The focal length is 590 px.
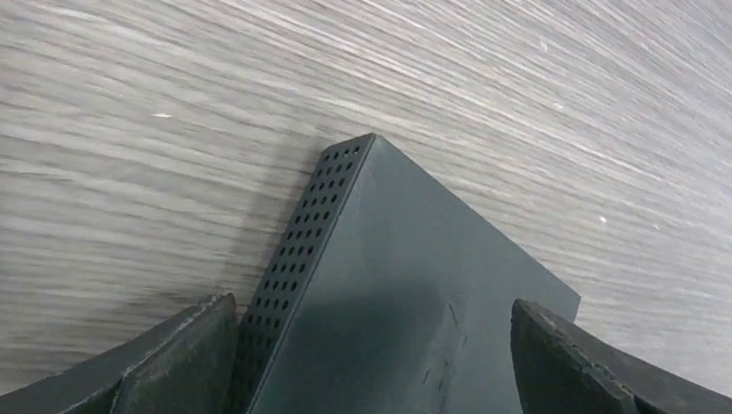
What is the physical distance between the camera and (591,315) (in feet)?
0.799

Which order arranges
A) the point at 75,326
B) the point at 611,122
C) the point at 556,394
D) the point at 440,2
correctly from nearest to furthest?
1. the point at 556,394
2. the point at 75,326
3. the point at 440,2
4. the point at 611,122

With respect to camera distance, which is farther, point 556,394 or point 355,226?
point 355,226

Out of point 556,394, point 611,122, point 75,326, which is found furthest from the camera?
point 611,122

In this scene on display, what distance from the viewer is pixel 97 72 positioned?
140 mm

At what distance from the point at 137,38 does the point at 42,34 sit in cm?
2.1

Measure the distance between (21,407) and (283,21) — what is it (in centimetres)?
12.4

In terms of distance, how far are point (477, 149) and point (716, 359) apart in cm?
20.5

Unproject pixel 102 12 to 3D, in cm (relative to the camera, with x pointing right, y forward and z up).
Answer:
(-6.2, 14.2, 4.5)

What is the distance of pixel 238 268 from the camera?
155mm

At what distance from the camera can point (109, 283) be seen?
0.448 ft

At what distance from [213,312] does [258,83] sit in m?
0.066

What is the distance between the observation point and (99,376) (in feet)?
0.298

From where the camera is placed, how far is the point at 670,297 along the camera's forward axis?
28.2cm

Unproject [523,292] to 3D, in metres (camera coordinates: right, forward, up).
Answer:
(0.049, 0.182, -0.027)

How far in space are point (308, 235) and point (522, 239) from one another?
10.2cm

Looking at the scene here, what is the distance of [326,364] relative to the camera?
0.451 ft

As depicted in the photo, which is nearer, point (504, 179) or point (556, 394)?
point (556, 394)

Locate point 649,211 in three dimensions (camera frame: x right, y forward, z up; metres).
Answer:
(0.135, 0.276, -0.002)

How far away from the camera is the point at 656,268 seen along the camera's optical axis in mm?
276

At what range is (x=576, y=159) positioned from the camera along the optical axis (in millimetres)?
245

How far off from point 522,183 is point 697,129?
0.148 meters

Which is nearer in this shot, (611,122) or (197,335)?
(197,335)
